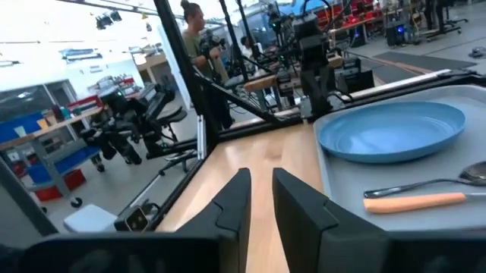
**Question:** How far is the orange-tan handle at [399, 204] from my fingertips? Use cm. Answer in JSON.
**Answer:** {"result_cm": 29.1}

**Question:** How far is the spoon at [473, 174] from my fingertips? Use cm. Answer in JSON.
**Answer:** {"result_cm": 36.6}

